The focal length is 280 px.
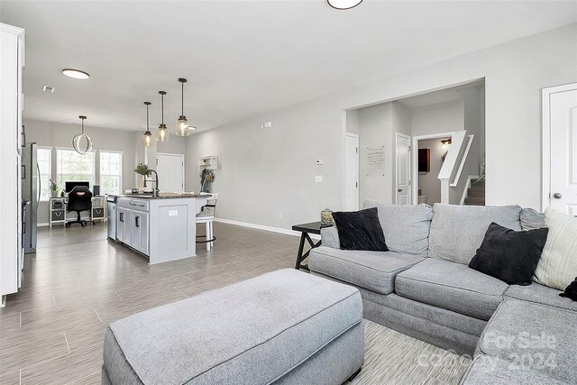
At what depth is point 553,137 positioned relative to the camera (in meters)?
3.05

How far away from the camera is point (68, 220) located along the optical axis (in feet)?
24.3

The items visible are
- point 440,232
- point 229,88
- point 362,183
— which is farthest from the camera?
point 362,183

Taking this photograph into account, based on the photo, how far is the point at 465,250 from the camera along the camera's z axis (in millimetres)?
2248

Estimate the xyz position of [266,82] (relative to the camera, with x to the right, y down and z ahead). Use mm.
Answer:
(-371, -1845, 4754)

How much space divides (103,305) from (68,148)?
7.06 m

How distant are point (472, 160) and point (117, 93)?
6864 millimetres

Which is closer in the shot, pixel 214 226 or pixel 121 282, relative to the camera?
pixel 121 282

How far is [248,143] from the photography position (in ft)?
23.8

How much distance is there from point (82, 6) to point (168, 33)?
0.78 meters

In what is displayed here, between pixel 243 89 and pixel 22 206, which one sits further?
pixel 243 89

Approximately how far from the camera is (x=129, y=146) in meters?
8.74

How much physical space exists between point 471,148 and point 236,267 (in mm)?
4751

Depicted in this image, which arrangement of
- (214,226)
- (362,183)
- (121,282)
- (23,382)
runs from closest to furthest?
(23,382)
(121,282)
(362,183)
(214,226)

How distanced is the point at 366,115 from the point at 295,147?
1.66 metres

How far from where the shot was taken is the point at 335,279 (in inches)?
96.5

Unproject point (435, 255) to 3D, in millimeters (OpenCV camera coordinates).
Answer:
(1277, 547, 2455)

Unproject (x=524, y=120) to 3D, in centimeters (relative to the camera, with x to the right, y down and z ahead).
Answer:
(272, -83, 327)

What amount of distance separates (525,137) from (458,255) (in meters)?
2.03

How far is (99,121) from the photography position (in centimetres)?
743

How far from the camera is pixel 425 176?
8.54 metres

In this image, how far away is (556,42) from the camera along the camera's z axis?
3.08 metres

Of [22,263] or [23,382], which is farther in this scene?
[22,263]
